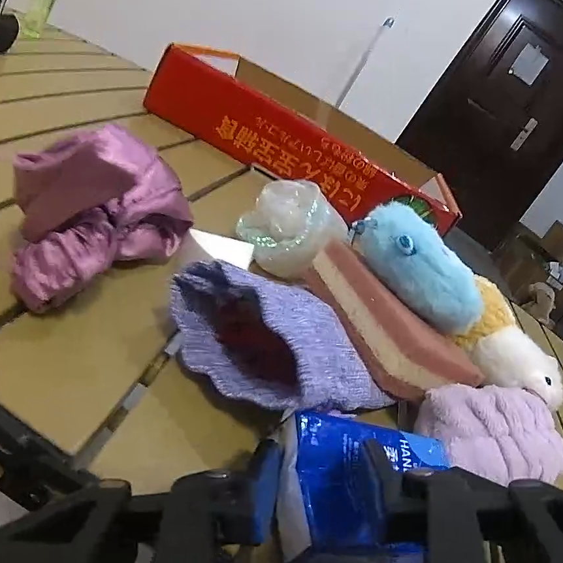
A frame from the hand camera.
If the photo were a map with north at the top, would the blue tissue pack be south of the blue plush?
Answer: Yes.
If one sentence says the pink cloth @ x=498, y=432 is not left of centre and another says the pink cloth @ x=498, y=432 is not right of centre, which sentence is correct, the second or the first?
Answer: The first.
